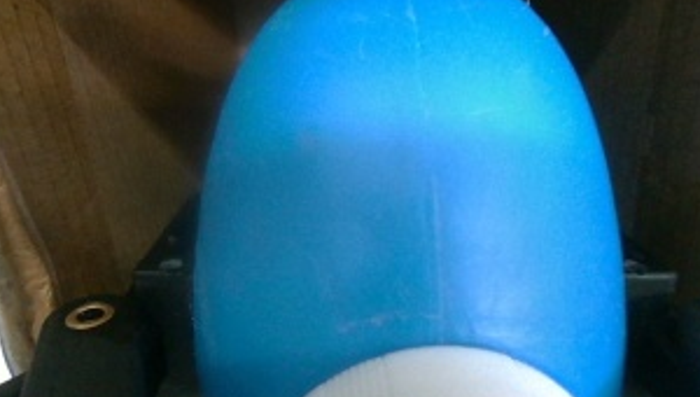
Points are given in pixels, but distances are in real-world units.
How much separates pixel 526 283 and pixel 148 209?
0.067m

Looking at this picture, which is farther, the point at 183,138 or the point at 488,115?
the point at 183,138

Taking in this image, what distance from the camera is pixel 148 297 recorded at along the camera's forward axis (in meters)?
0.080

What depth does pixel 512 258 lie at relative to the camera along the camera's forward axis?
69 millimetres

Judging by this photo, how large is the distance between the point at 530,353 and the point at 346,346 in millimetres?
24

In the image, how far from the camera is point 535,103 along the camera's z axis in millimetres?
75

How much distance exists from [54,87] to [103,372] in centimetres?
4.4

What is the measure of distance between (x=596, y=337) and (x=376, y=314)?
0.033 metres

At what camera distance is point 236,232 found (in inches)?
2.90

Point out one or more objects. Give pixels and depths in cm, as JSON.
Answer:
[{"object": "blue bottle", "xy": [407, 220], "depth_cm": 6.8}]

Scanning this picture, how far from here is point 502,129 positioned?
72 millimetres

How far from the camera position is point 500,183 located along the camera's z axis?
2.76 inches

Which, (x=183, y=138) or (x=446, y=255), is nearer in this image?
(x=446, y=255)

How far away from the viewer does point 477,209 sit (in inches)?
2.71

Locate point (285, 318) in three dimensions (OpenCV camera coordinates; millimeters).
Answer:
(-9, 16, 69)

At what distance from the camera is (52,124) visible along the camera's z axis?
2.96 inches

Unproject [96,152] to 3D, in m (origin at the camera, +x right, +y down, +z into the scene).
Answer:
(-0.045, -0.008, 0.088)
